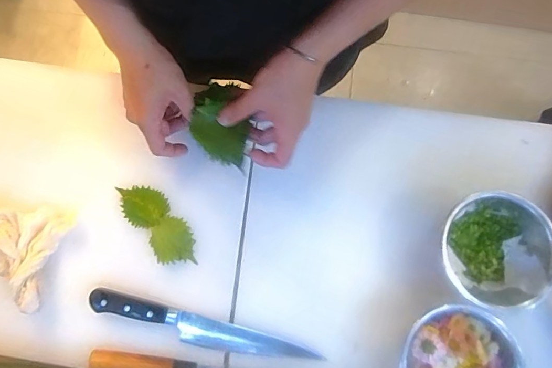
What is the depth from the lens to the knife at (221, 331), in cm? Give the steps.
Edge pixels: (89, 295), (319, 359)
Actual size across the view ≈ 31.6 cm
Size in the image = √((319 - 89)² + (359 - 295)²) = 239 px
Focal length ≈ 410 px
Depth = focal length × actual size / size in the image = 410 × 31.6 / 239 = 54.2 cm
